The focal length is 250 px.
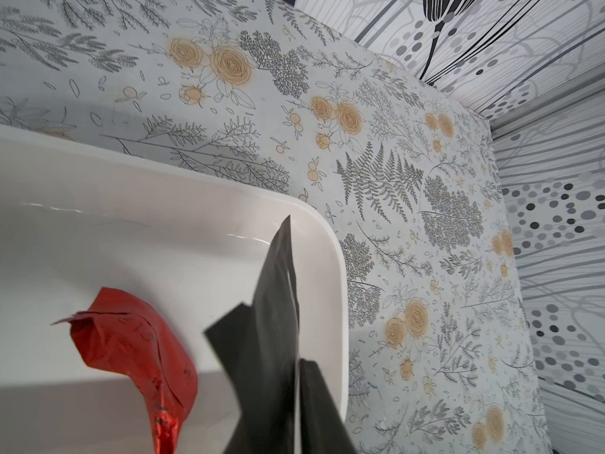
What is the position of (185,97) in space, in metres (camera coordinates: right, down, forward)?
(-0.102, -0.105, 0.215)

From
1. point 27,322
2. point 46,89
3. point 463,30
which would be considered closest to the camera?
point 27,322

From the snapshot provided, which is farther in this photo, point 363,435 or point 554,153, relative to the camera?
point 554,153

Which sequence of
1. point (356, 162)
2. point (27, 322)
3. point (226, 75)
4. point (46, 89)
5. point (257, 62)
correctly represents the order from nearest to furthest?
point (27, 322) → point (46, 89) → point (226, 75) → point (257, 62) → point (356, 162)

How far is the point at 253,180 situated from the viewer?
234 millimetres

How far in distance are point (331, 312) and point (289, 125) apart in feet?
0.594

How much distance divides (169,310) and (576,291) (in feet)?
2.022

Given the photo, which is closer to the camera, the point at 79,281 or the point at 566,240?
the point at 79,281

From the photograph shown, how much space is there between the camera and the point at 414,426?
27.6cm

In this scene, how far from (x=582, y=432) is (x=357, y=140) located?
0.563 metres

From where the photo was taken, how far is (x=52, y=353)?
0.139m

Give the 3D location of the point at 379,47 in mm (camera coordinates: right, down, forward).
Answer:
(109, -242, 378)

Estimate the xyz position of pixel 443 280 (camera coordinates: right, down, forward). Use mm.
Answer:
(184, 66, 352)

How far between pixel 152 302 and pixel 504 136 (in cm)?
67.8

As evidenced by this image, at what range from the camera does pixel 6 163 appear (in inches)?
4.47

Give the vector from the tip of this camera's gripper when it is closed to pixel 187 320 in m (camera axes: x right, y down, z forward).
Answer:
(-0.076, 0.012, 0.084)

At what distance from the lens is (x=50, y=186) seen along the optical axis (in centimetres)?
13.4

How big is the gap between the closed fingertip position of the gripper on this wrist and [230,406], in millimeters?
123

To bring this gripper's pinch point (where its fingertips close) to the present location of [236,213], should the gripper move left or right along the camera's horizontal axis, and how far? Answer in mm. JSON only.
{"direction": "left", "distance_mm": 41}

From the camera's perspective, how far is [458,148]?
0.444m

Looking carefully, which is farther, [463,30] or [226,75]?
[463,30]

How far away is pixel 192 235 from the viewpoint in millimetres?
190

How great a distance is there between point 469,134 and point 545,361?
1.297 feet

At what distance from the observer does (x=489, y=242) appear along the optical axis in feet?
1.424

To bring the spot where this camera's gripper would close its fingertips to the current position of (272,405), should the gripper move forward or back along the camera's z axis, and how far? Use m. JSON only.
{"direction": "back", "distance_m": 0.024}

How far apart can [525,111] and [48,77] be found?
2.256 ft

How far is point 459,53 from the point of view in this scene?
0.398m
